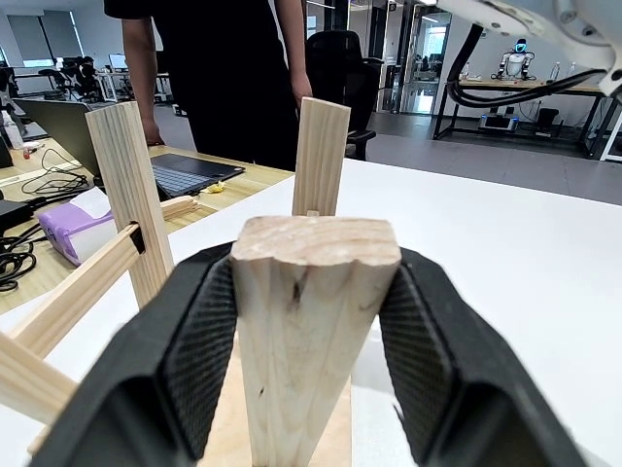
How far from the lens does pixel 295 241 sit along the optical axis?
0.266ft

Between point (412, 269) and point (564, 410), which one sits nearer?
point (412, 269)

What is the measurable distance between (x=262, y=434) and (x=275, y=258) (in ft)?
0.299

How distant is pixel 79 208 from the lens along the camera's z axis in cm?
50.3

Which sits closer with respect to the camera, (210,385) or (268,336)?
(210,385)

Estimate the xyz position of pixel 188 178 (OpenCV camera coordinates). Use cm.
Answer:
(-33.2, -17.3, 80.5)

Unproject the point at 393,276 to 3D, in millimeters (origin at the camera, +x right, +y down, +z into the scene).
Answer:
(21, 9, 76)

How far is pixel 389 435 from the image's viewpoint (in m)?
0.247

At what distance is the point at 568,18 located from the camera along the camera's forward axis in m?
0.155

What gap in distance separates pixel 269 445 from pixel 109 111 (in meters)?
0.165

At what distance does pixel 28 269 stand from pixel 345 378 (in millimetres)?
581

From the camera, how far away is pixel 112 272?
14.8 cm

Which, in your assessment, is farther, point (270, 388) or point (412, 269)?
point (270, 388)

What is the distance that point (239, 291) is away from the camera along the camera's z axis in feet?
0.266

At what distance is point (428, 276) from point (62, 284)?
0.464 feet

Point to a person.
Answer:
(233,78)

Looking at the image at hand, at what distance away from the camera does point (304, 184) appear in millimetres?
138

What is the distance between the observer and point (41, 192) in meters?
0.767
